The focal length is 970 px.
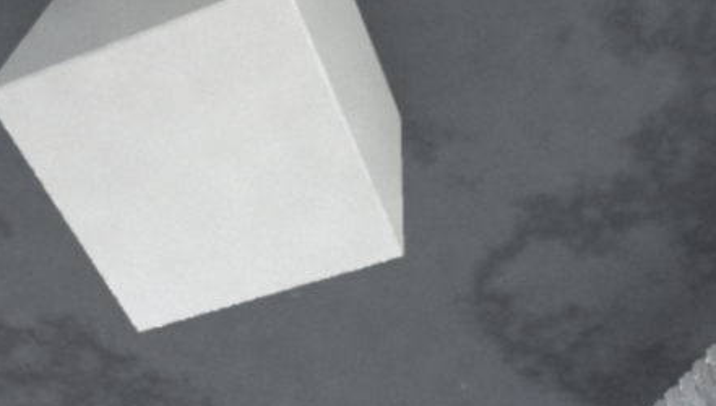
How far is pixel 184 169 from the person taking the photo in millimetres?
107

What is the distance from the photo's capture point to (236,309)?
162mm

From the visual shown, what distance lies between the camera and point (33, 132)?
105 millimetres

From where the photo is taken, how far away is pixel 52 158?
107 millimetres

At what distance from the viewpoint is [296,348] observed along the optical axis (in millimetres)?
166

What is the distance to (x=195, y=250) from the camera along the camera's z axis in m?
0.11

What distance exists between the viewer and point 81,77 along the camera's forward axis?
10.1 centimetres

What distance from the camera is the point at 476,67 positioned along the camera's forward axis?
0.452 feet
